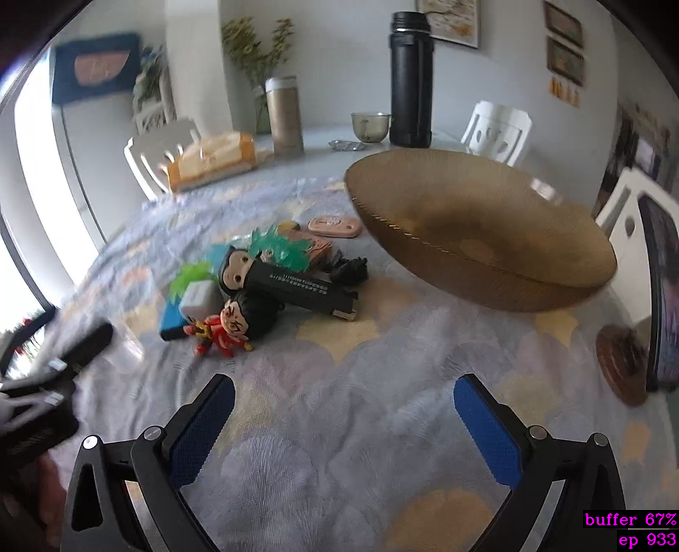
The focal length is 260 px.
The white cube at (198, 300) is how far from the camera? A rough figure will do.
176 millimeters
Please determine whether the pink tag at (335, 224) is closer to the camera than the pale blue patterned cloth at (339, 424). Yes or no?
No
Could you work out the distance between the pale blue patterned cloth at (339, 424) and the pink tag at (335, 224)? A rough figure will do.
199 millimeters
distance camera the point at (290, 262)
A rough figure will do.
193 millimeters
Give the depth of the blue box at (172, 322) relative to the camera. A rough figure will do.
177 millimeters
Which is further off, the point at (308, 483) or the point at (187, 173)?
The point at (187, 173)
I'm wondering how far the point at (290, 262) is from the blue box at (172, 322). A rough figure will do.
108 millimeters
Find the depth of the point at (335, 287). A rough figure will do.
191 millimeters
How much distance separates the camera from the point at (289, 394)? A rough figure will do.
151 millimeters
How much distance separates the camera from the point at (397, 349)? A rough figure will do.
170 millimeters
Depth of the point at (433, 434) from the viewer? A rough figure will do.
128 millimeters
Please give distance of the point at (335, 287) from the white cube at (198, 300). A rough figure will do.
105 millimeters
